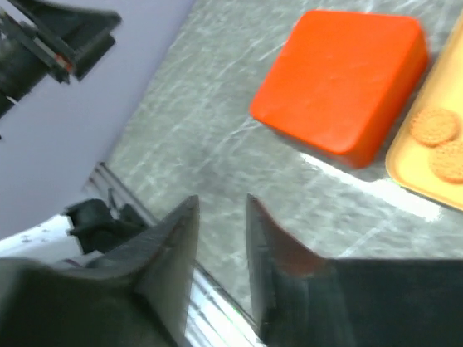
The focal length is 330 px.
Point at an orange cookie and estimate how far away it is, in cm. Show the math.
Position in the image: (455, 161)
Endpoints: (456, 141), (456, 183)
Span in the image = 183 - 141 = 42 px
Real span ≈ 4.7 cm
Distance from the camera = focal length * real span / span in the image = 330 * 4.7 / 42 = 36.9 cm
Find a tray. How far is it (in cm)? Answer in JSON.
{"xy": [457, 85], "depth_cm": 38.7}
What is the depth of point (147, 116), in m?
0.779
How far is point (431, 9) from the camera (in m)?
0.440
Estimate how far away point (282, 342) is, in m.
0.079
